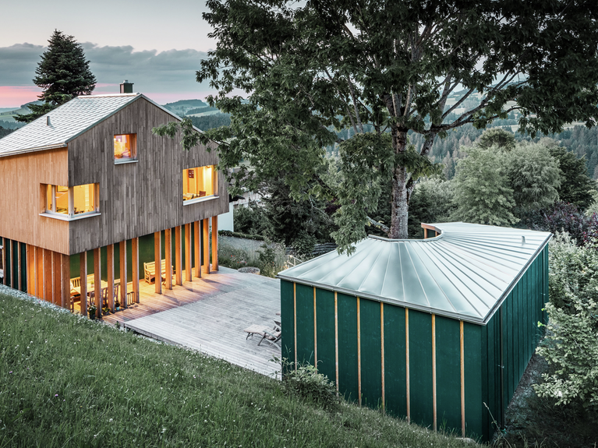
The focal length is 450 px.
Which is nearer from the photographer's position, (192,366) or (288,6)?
(192,366)

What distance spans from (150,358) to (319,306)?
293cm

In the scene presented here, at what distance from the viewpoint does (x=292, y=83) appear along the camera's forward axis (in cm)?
914

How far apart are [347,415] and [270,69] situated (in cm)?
744

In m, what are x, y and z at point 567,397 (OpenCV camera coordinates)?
(3.30, 2.14, 5.75)

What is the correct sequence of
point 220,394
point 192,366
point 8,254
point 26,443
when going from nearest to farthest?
point 26,443 < point 220,394 < point 192,366 < point 8,254

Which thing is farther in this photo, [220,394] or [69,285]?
[69,285]

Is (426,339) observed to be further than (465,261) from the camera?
No

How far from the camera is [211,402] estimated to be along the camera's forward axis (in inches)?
184

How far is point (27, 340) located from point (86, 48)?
25.7 metres

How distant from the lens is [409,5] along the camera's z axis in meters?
9.04

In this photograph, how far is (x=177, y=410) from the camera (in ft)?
13.8

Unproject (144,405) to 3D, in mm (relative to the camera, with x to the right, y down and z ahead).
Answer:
(-1426, 1675, 4139)

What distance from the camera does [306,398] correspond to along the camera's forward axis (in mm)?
5792

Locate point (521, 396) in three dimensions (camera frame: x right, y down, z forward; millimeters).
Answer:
(4056, 3148, 8489)

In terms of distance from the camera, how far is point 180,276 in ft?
50.0

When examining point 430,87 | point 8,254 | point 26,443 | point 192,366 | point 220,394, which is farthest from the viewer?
point 8,254

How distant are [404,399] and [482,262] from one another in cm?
298

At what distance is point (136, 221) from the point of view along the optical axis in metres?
13.2

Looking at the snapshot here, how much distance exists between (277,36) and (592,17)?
6.77 m

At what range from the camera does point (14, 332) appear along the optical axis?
6009 mm

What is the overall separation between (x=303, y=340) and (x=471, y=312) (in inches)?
120

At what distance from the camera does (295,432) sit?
4281mm
